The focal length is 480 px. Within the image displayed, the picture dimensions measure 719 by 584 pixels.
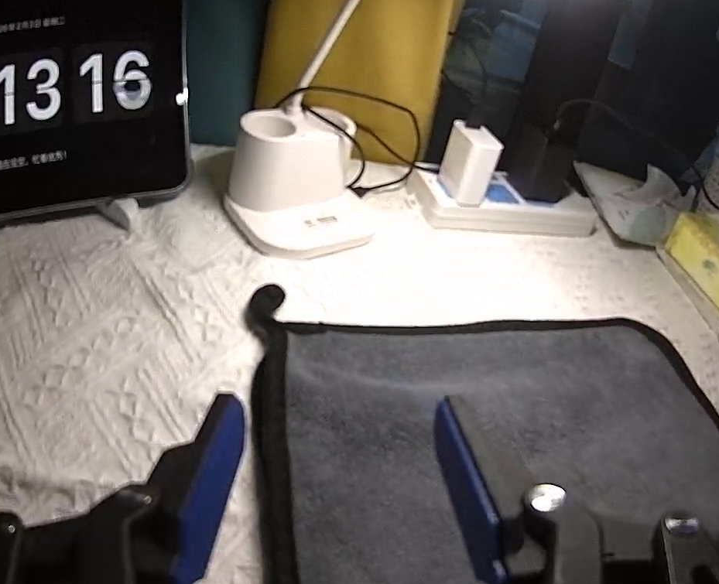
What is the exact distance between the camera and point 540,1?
527mm

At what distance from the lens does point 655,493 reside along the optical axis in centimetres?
21.0

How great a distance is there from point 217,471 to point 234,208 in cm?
28.0

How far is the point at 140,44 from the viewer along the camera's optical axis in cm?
29.4

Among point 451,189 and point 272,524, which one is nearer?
point 272,524

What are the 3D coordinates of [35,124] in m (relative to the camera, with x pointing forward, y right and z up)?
(0.268, -0.231, 0.121)

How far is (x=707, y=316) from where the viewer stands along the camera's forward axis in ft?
1.25

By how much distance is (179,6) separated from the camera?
0.986ft

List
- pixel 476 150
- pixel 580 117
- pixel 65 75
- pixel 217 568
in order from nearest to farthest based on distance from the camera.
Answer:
1. pixel 217 568
2. pixel 65 75
3. pixel 476 150
4. pixel 580 117

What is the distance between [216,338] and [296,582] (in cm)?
14.3

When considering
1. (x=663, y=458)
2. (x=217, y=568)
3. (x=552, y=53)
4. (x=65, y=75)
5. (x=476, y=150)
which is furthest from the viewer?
(x=552, y=53)

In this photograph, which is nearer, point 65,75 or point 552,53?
point 65,75

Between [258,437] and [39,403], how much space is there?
0.12m

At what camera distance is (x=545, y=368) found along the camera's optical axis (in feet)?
0.93

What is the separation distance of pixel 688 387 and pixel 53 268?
45.2 centimetres

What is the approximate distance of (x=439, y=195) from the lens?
0.40 meters

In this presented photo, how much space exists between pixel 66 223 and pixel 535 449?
13.50 inches

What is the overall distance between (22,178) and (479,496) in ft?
1.14

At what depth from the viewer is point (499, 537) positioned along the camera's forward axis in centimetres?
6.9

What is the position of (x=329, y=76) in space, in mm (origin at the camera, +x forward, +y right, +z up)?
(359, -23, 175)

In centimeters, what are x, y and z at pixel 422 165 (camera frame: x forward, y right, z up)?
(43.2, 5.9, 11.9)

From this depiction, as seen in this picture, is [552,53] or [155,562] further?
[552,53]

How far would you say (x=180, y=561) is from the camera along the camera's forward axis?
64 millimetres
